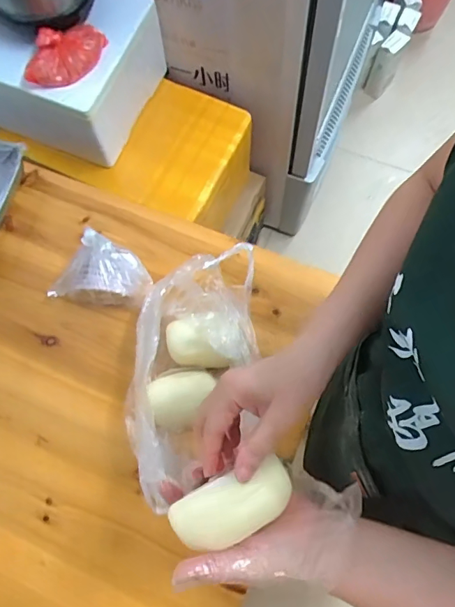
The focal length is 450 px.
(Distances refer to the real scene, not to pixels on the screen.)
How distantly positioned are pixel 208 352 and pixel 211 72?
2.085ft

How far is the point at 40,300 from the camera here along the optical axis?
0.653 meters

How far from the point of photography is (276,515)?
36.0cm

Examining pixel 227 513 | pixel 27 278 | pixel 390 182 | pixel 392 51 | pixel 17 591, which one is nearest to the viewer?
pixel 227 513

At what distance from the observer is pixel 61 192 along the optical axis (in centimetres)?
70.9

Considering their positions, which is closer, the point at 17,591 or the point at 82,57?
the point at 17,591

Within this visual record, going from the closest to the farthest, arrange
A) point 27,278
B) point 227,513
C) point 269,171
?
point 227,513 → point 27,278 → point 269,171

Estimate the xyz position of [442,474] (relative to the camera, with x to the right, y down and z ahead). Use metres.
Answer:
(0.163, 0.129, 0.341)

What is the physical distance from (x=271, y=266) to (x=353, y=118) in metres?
1.071

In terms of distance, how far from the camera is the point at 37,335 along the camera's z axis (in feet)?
2.089

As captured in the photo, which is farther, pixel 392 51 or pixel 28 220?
pixel 392 51

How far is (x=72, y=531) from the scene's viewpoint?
1.846ft

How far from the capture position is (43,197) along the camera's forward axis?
0.708 meters

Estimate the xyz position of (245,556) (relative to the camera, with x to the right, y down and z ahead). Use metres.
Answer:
(0.014, 0.195, 0.346)

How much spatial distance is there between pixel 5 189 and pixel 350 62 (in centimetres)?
94.6

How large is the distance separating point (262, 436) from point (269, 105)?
89.8cm

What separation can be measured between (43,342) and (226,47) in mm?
593

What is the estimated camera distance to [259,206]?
1236 mm

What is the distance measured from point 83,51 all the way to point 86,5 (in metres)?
0.080

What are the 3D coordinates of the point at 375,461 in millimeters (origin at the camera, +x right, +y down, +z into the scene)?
(147, 156, 445)

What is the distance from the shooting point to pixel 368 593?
1.109 ft

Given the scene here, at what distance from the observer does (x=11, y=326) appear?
639 millimetres

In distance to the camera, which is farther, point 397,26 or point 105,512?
point 397,26
